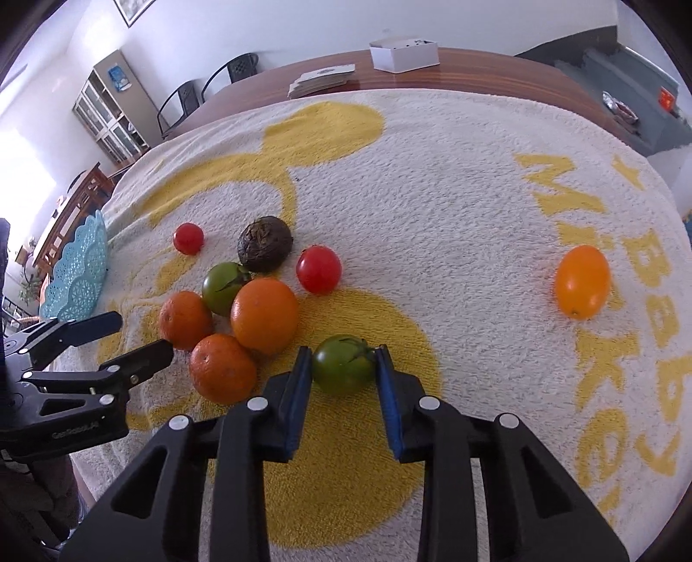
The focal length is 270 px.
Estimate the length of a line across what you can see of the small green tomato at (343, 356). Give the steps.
Physical span ~ 2.7 cm
Opposite edges: (343, 334), (343, 396)
Span in pixels = 396 - 334 = 62 px
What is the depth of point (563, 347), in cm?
10.3
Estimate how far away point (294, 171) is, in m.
0.23
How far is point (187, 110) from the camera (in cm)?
191.1
